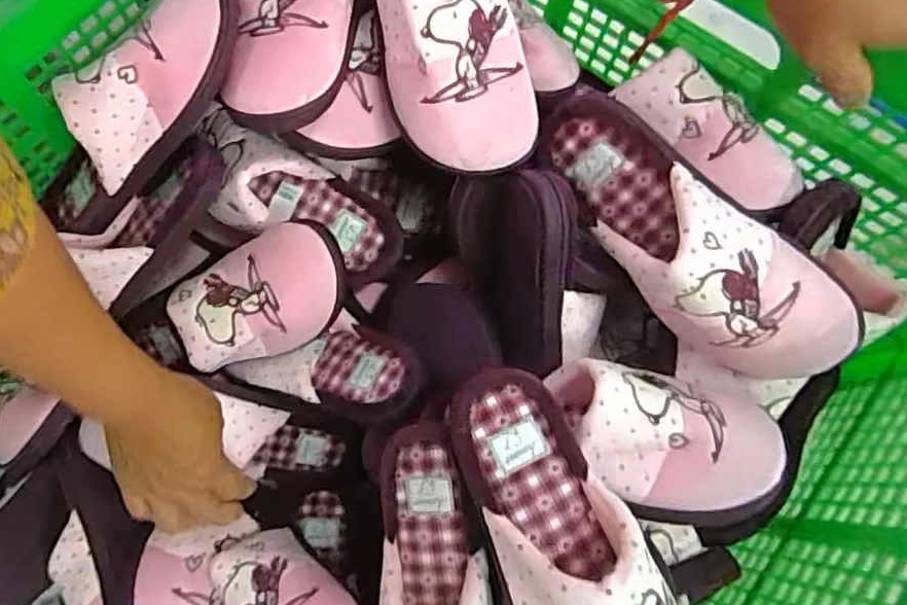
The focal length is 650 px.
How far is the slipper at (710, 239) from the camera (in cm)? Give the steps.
Edges: (543, 123), (843, 361)
True size parallel to the image plane: about 27.0 cm
Size in the image = sqrt((843 - 543)^2 + (361 - 123)^2) = 383 px
Depth = focal length * true size / size in the image = 650 * 27.0 / 383 = 45.8 cm
